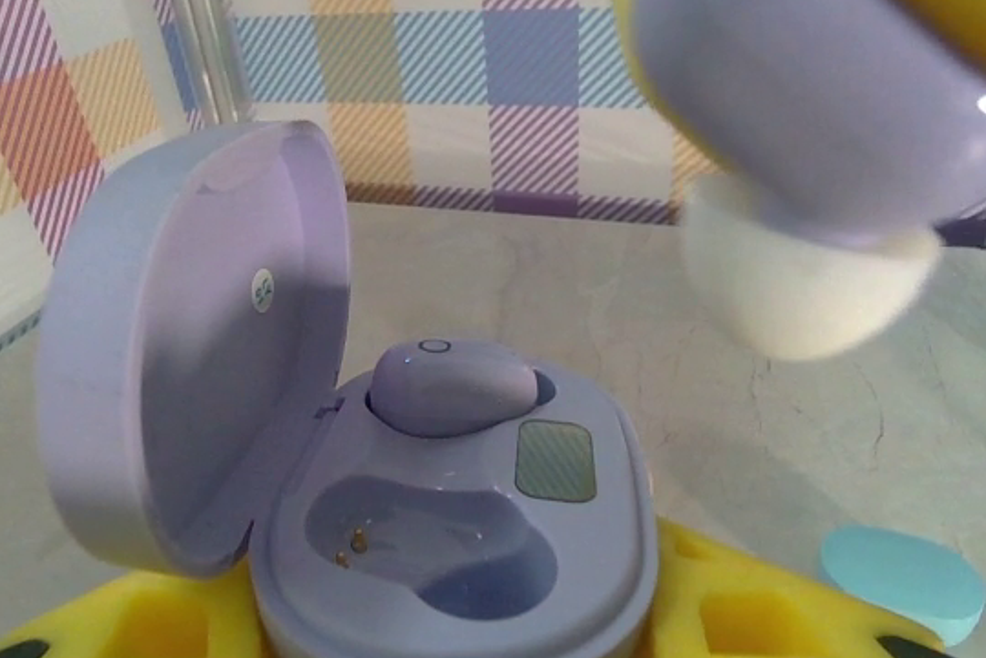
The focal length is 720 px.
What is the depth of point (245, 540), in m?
0.068
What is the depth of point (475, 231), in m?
0.633
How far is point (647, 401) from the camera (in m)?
0.426
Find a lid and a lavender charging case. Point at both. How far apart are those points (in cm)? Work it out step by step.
Lid: pixel (198, 309), depth ≈ 7.2 cm
Lavender charging case: pixel (461, 582), depth ≈ 6.7 cm
Difference across the image ≈ 3.7 cm
Depth difference = 7.2 - 6.7 = 0.5 cm
Total distance = √(difference across the image² + depth difference²) = √(3.7² + 0.5²) = 3.7 cm
